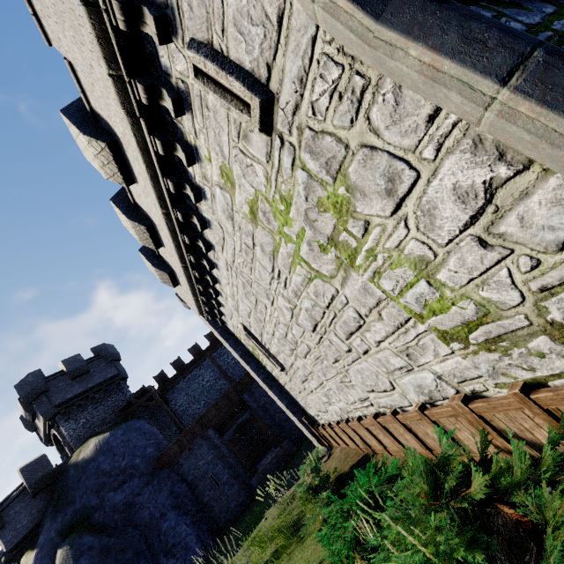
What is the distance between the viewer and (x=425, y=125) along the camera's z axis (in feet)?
7.51

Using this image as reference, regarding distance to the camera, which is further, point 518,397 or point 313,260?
point 313,260

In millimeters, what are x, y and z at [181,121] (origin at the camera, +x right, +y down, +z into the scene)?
(-1799, -2867, 5027)

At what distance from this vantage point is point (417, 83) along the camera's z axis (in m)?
2.01

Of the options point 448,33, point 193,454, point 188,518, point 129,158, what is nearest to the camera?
point 448,33

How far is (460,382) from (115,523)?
1972cm

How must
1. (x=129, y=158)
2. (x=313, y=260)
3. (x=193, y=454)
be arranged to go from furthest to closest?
(x=193, y=454) → (x=129, y=158) → (x=313, y=260)

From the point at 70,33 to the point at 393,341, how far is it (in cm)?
766

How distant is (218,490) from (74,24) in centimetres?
2092

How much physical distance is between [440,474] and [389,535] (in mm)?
826

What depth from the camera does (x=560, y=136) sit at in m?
1.62

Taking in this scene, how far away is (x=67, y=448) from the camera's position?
20.2 m

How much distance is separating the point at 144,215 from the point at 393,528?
9946mm

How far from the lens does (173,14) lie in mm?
3584

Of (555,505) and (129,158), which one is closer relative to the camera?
(555,505)

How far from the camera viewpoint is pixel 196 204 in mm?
7004

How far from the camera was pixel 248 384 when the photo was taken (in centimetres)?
2016

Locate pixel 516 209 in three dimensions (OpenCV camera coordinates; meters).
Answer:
(1.82, -0.56, 2.18)

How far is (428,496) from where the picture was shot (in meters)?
2.99

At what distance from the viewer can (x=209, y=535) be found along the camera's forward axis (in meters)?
15.4

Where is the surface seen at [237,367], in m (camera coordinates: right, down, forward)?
(-4.33, 8.35, 27.41)

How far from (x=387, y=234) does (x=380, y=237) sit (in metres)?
0.11

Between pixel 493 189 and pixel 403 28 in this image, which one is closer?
pixel 403 28
